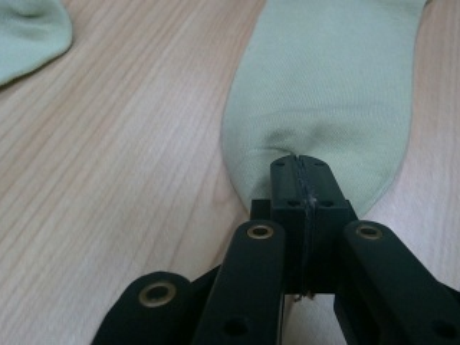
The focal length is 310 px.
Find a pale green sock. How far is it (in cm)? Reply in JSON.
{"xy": [319, 104], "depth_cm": 11.6}
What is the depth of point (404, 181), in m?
0.119
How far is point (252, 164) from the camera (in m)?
0.102
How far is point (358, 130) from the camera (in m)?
0.111
